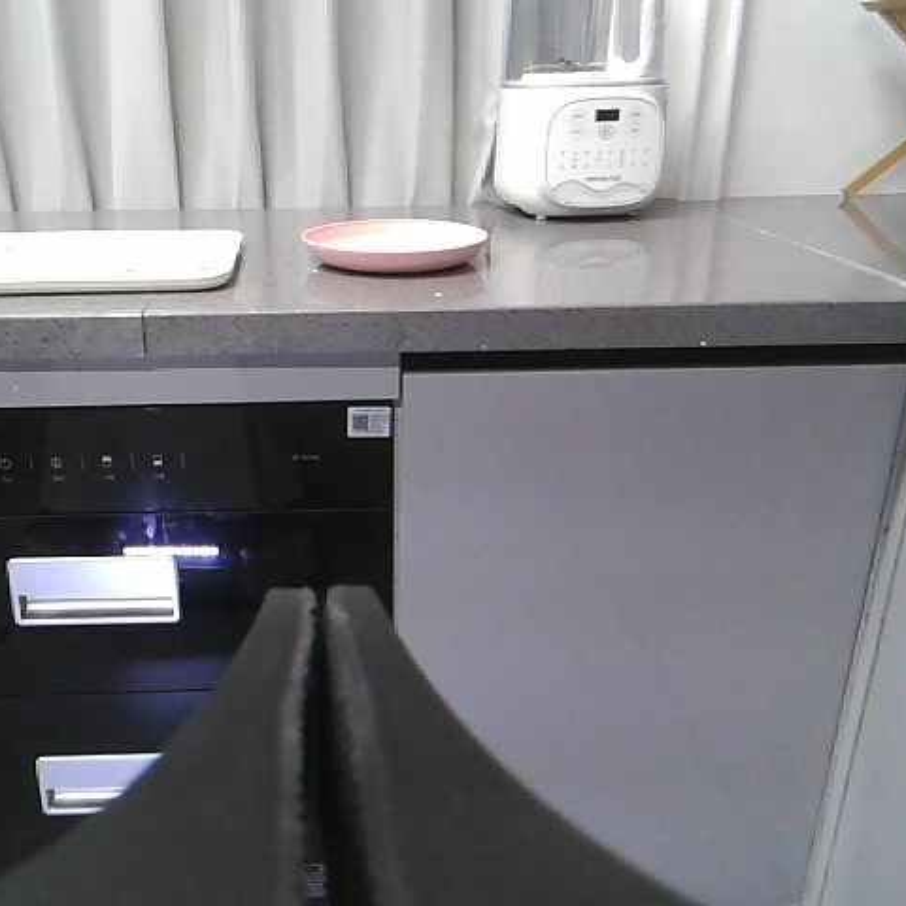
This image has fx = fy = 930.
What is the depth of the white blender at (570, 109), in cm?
118.0
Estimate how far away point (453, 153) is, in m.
1.389
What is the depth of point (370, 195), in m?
1.413
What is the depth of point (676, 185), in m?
1.388
